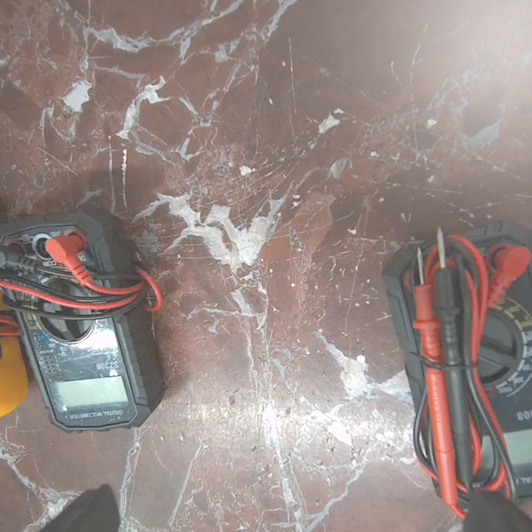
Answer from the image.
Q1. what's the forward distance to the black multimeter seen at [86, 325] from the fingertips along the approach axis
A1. around 11.4 cm

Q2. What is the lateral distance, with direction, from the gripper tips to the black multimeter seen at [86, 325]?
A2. left 11.4 cm

